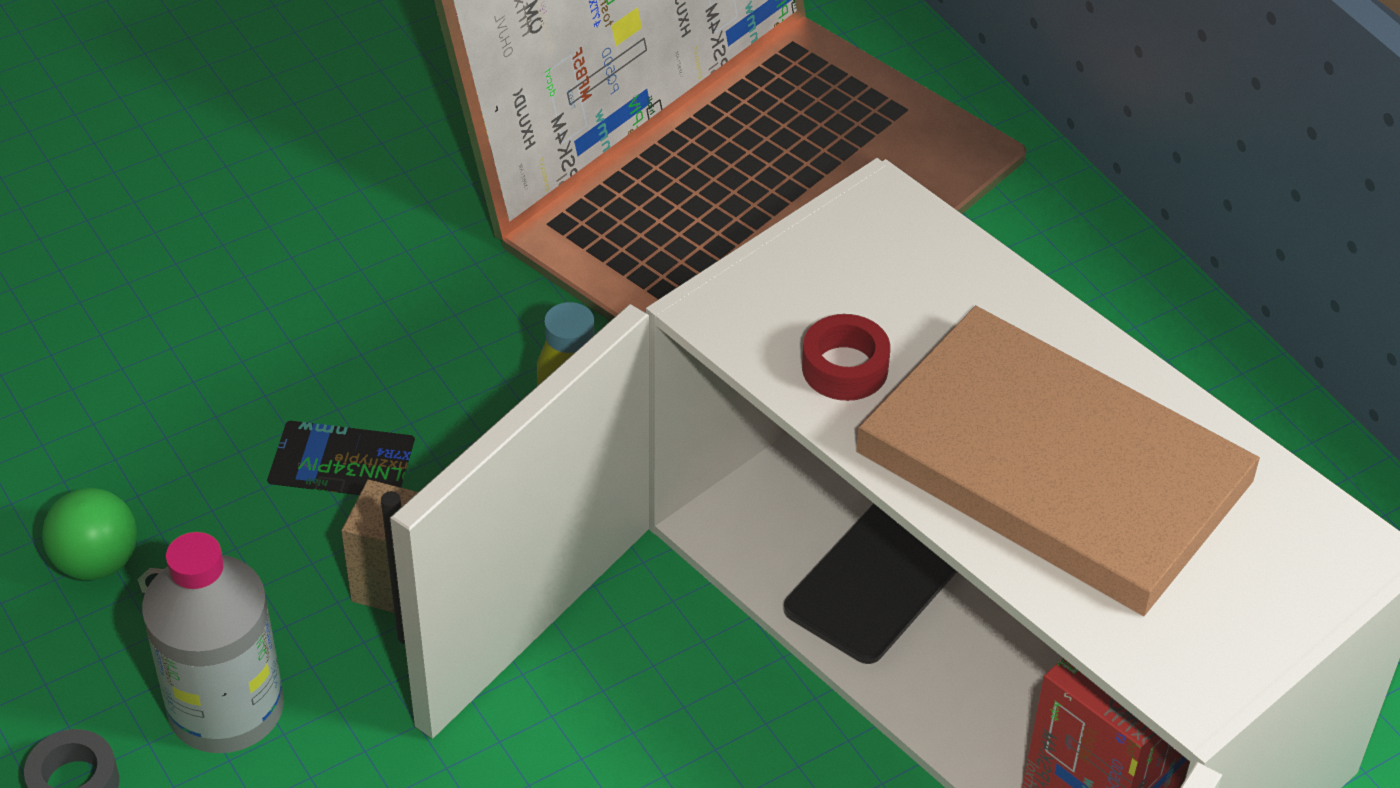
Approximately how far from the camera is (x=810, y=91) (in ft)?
6.25

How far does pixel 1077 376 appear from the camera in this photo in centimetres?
143.9

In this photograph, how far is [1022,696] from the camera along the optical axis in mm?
1558

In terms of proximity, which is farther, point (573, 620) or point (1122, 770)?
point (573, 620)

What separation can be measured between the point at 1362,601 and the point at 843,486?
39.5 centimetres

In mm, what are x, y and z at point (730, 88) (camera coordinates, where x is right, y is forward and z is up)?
(22, 1906, 223)

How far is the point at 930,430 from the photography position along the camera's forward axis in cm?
141.2

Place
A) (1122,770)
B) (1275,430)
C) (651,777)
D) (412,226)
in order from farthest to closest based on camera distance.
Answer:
1. (412,226)
2. (1275,430)
3. (651,777)
4. (1122,770)

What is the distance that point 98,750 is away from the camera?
1.51 m

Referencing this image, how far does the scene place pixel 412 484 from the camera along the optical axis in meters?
1.67

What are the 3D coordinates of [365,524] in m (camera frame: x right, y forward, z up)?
(-0.200, 1.556, -0.078)

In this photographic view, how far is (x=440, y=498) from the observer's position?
140.4 centimetres

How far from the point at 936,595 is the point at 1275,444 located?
260mm

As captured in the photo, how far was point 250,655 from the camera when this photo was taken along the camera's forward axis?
4.857ft

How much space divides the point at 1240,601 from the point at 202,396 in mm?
713

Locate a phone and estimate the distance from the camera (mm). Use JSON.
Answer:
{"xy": [868, 587], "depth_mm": 1600}

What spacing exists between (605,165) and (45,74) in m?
0.43

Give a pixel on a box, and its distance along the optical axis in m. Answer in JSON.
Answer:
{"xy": [1058, 458], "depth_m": 1.400}

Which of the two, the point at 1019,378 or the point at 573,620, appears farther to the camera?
the point at 573,620
